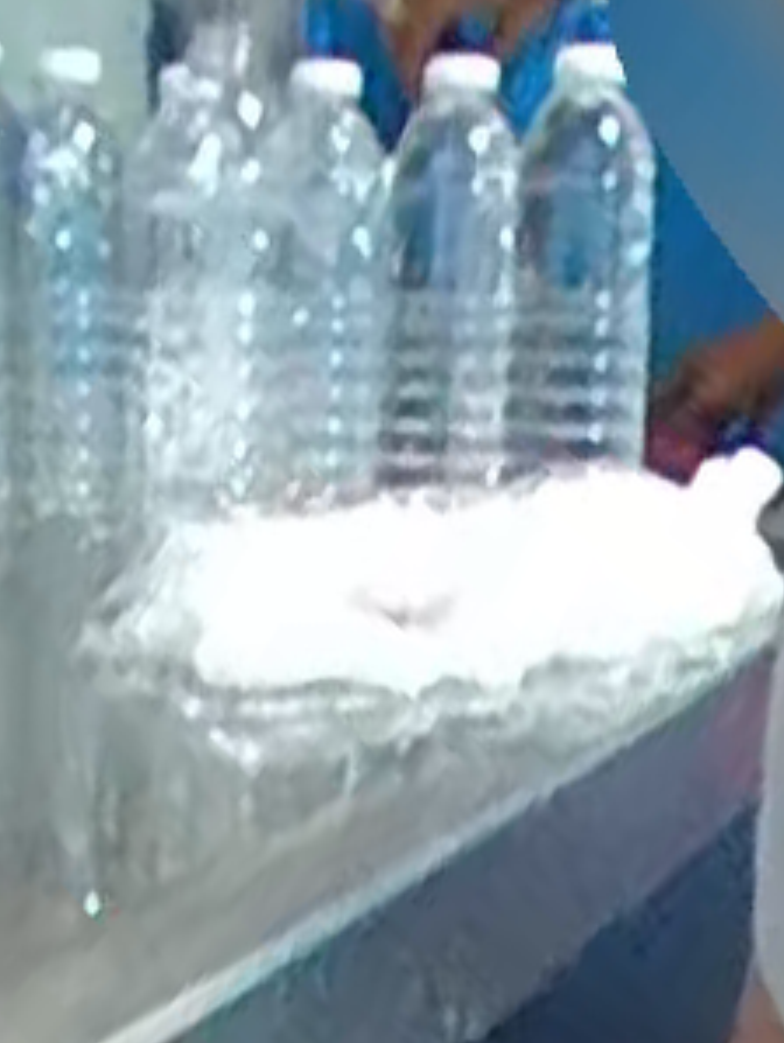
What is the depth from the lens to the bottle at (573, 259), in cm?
101.2
